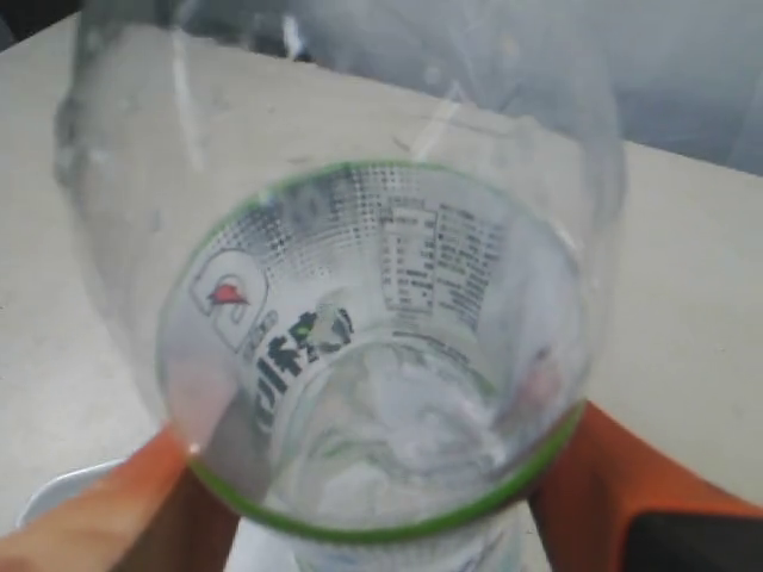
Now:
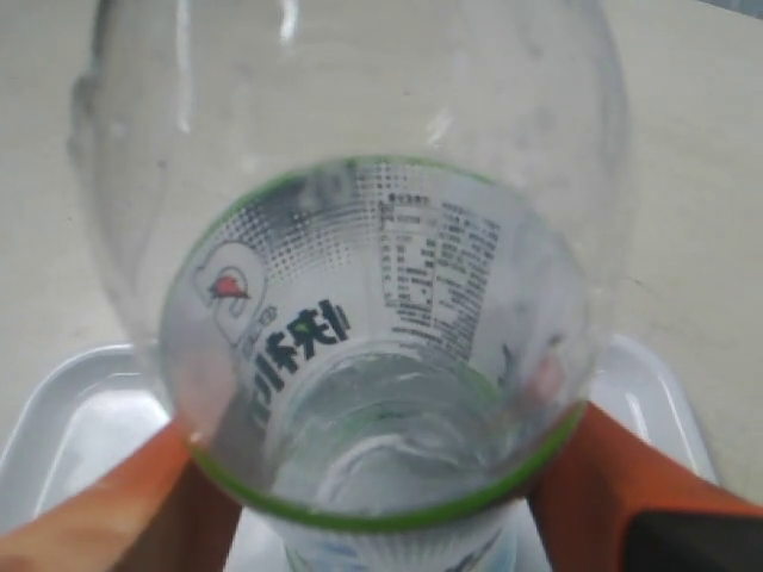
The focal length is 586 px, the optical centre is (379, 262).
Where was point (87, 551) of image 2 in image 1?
on the gripper
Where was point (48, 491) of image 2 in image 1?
out of view
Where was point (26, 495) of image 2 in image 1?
out of view
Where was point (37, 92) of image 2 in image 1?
out of view
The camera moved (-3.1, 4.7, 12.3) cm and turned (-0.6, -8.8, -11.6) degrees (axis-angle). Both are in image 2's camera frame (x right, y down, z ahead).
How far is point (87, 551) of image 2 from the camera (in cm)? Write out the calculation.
In image 1: it moves with the camera, so can't triangulate
Depth by eye ≈ 6.2 cm
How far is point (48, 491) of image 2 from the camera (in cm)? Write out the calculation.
In image 1: out of view, so can't triangulate
Depth by eye ≈ 21.6 cm
